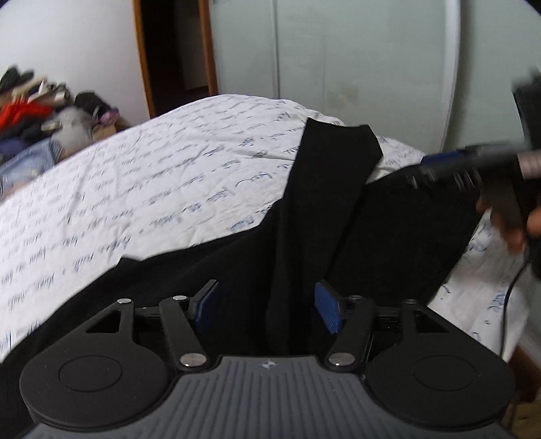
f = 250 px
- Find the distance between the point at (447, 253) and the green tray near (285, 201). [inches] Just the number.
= No green tray visible
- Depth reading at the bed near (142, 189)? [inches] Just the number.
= 14
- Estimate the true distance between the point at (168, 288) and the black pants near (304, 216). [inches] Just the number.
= 6
